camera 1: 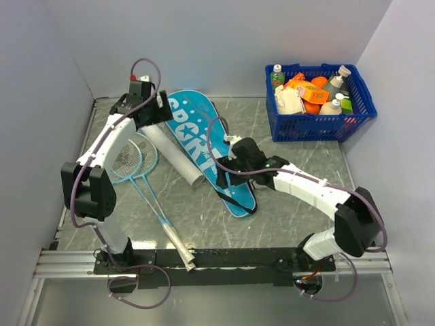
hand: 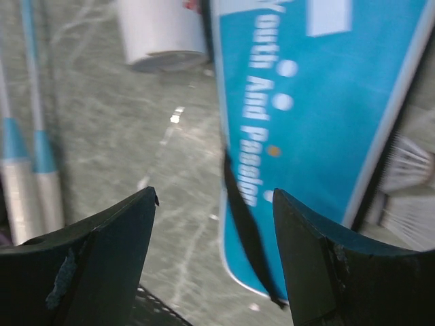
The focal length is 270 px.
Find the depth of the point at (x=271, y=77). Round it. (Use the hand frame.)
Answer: 20cm.
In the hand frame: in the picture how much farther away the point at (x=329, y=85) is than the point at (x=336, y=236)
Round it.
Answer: 10cm.
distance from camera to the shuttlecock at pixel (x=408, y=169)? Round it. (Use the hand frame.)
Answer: 22cm.
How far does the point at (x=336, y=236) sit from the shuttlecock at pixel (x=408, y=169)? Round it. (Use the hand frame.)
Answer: 18cm.
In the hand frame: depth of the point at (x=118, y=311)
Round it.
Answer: 10cm.
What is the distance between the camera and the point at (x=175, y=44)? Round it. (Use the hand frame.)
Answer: 19cm.
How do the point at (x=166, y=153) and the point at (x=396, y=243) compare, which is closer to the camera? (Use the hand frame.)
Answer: The point at (x=396, y=243).
